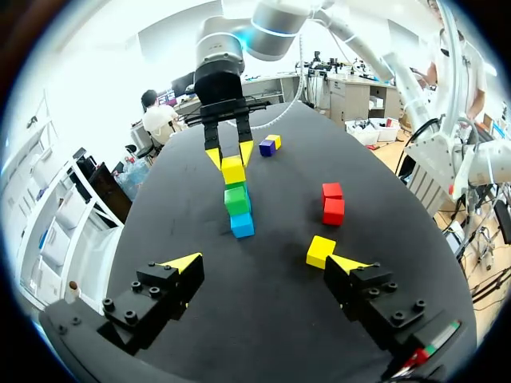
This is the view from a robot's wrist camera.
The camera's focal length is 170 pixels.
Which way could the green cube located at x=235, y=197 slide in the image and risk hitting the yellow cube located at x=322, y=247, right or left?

right

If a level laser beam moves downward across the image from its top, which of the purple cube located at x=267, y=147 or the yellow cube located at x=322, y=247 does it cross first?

the purple cube

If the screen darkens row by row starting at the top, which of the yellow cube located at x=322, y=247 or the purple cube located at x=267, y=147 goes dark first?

the purple cube

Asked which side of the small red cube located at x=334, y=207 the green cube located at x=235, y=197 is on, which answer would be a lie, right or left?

right

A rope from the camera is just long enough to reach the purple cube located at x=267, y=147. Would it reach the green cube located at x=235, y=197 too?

yes

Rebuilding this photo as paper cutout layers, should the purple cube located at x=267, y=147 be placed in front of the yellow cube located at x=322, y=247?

no

